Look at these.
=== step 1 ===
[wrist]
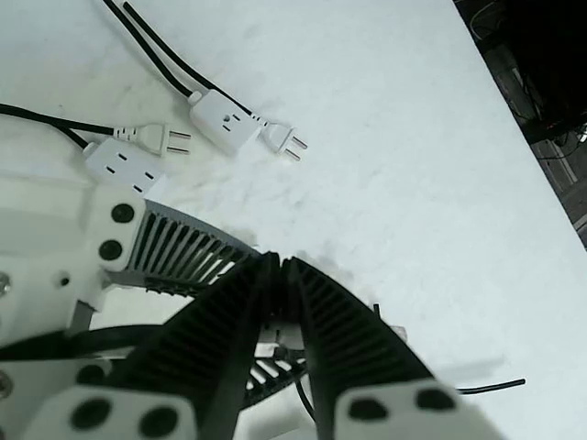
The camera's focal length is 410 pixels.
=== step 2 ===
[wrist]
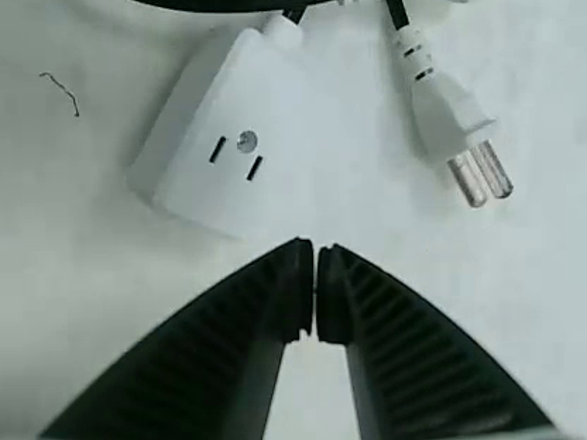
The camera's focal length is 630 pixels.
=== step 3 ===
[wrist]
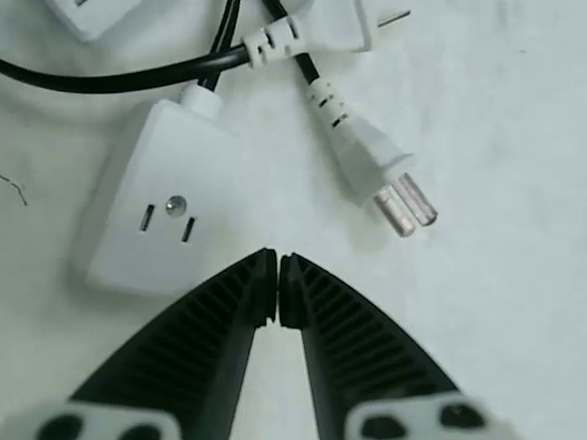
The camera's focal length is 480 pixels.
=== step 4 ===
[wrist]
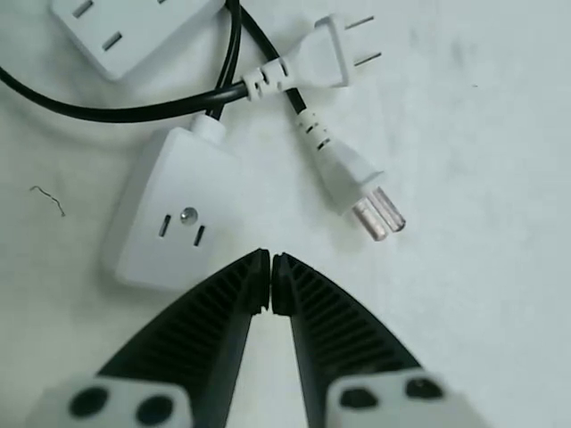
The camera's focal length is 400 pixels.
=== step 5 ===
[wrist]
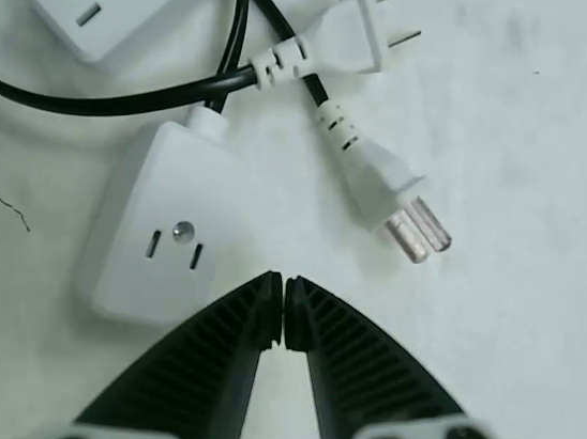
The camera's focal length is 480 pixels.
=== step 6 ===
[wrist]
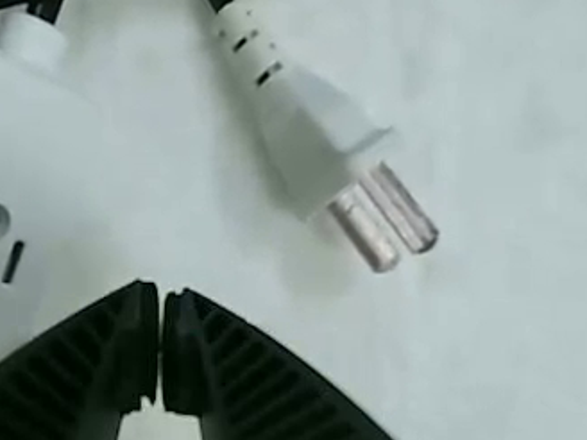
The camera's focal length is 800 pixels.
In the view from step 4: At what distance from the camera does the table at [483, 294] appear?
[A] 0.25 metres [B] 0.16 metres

B

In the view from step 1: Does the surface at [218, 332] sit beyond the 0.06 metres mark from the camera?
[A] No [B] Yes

B

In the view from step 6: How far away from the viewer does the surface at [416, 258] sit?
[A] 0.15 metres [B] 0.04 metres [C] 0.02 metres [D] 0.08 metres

A

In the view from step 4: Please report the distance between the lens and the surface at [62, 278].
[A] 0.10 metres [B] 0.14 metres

B

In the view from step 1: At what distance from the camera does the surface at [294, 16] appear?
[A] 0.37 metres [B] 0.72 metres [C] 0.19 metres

A

